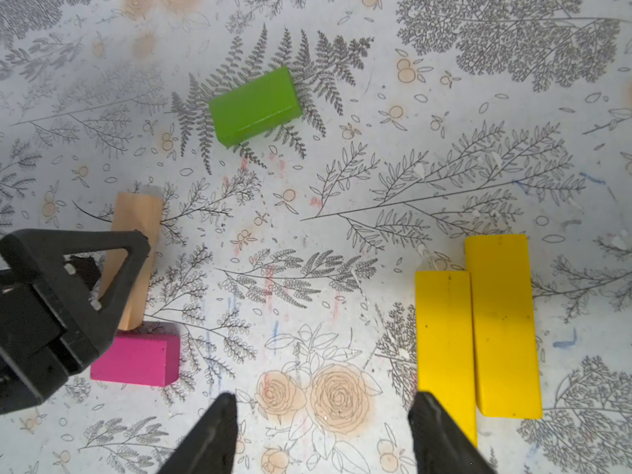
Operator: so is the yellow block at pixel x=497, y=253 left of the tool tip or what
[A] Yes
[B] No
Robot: [B]
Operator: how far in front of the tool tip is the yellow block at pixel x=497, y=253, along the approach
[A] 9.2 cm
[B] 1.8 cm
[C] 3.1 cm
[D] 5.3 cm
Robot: [A]
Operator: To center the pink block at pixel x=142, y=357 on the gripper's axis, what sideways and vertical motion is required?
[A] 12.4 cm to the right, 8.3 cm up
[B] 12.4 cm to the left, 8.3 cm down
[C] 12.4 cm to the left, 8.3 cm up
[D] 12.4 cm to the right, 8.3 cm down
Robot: [B]
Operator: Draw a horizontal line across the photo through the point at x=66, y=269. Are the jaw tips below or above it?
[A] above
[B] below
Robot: [B]
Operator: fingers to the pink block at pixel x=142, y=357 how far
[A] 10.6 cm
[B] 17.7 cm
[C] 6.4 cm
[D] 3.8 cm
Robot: [B]
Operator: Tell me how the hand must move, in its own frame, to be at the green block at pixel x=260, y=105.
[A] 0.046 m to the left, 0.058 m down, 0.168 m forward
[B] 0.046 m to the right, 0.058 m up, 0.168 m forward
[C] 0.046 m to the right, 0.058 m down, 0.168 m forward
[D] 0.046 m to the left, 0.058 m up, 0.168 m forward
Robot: [D]
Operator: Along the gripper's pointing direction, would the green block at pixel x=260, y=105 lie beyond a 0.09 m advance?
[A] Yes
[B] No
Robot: [A]
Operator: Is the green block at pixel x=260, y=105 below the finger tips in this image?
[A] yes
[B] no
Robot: [B]
